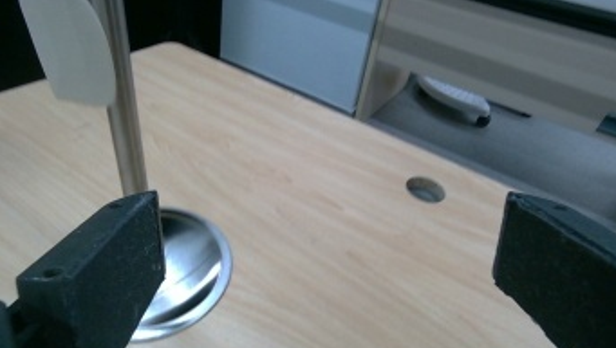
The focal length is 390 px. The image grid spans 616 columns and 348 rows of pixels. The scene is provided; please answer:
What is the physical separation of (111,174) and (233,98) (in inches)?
9.13

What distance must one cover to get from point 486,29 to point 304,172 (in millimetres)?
1089

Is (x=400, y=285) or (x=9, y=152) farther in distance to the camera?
(x=9, y=152)

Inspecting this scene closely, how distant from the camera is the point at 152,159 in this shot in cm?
46.2

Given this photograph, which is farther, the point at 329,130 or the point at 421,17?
the point at 421,17

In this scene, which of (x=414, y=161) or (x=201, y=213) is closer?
(x=201, y=213)

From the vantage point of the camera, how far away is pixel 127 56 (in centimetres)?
22.7

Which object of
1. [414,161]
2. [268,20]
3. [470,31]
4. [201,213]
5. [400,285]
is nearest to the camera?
[400,285]

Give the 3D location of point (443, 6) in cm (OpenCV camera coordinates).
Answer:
(44.6, -55.4, 132.2)

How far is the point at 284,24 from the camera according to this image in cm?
164.1

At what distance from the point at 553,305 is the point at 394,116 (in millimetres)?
1817

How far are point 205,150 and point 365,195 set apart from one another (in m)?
0.21

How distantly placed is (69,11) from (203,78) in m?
0.46

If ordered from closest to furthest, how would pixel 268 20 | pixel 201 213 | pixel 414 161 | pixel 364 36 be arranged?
pixel 201 213
pixel 414 161
pixel 364 36
pixel 268 20

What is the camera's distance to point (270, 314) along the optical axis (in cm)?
32.7

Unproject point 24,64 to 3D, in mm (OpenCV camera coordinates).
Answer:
(-1036, -403, 1393)

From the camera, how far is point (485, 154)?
5.556ft

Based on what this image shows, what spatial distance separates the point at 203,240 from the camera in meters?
0.37

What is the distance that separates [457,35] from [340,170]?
1.06 m

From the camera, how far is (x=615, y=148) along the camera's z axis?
1.90 metres

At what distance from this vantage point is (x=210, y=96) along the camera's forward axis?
0.60 m

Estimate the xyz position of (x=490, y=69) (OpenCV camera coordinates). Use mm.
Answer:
(605, -347, 1331)

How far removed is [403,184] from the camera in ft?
1.62
